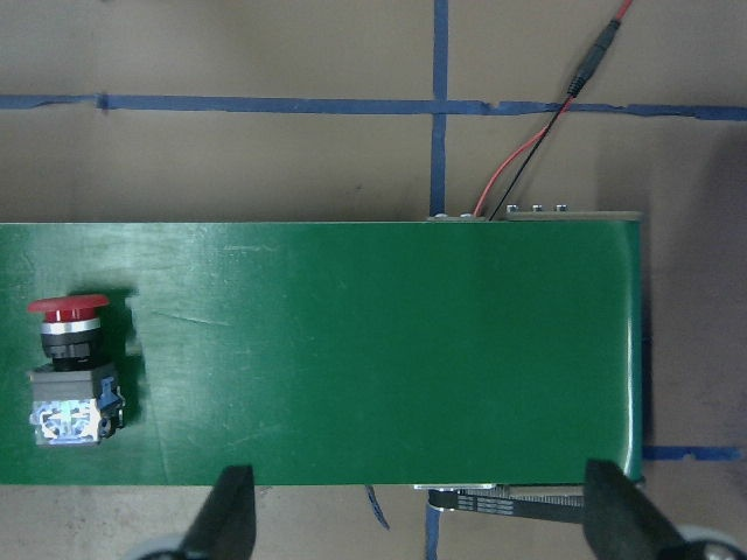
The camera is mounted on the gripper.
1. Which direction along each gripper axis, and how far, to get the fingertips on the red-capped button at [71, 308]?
17.8 centimeters to the left, 2.7 centimeters up and 13.9 centimeters forward.
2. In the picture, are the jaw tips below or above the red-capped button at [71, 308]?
Below.
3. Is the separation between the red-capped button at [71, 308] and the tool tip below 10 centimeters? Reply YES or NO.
NO.
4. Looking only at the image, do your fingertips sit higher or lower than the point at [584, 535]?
Higher.
